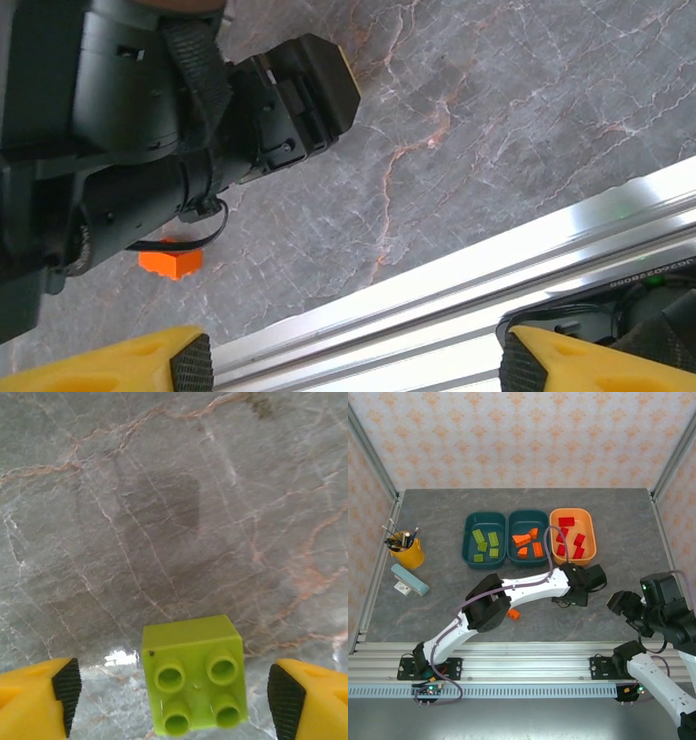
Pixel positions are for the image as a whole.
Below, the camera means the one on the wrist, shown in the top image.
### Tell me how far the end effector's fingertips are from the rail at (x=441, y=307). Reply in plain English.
Straight-line range from the fingertips to the rail at (x=441, y=307): 244 millimeters.

